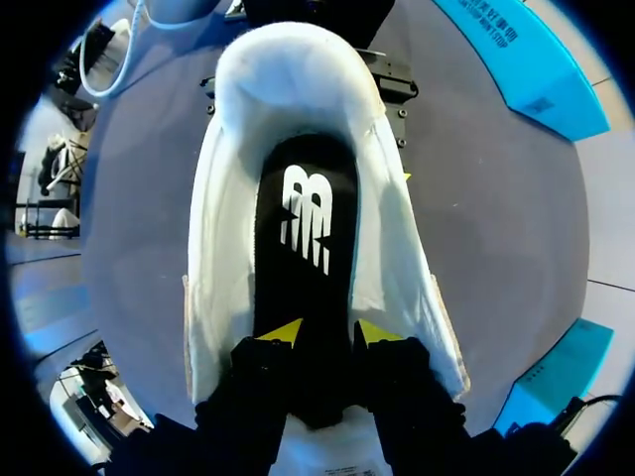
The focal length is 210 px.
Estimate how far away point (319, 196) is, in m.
0.107
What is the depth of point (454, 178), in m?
0.155
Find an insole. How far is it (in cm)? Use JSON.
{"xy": [308, 190], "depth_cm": 10.7}
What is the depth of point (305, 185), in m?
0.107
